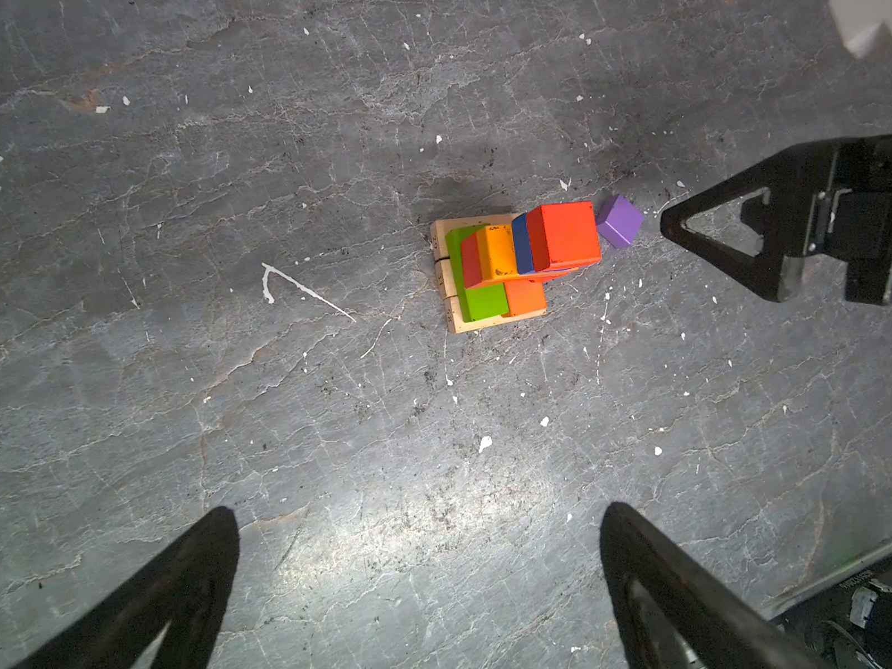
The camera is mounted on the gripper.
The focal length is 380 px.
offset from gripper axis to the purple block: Right by 0.17 meters, then up by 0.02 meters
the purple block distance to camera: 0.31 meters
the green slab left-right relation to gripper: Right
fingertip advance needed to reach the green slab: 0.17 meters
